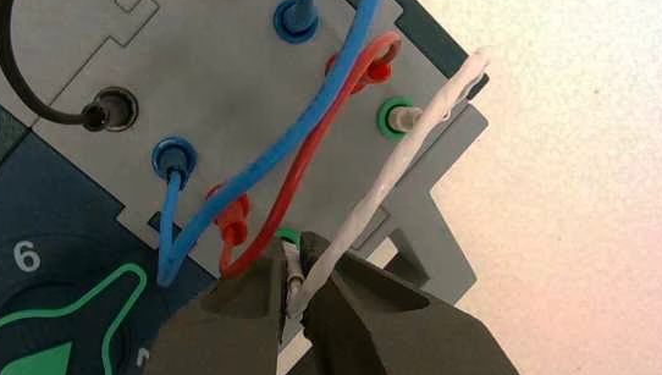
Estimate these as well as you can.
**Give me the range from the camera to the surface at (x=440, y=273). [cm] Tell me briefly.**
The estimated depth of the surface at (x=440, y=273) from the camera is 18.7cm.

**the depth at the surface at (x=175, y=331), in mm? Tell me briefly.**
Looking through the camera, the surface at (x=175, y=331) is about 79mm away.

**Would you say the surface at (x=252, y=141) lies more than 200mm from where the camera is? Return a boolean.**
False

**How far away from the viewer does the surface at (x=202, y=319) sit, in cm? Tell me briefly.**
The surface at (x=202, y=319) sits 8.4cm from the camera.

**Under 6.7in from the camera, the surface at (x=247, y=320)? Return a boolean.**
True

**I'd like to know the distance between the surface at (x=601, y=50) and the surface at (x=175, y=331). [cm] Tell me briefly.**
distance from the surface at (x=601, y=50) to the surface at (x=175, y=331) is roughly 27.5cm

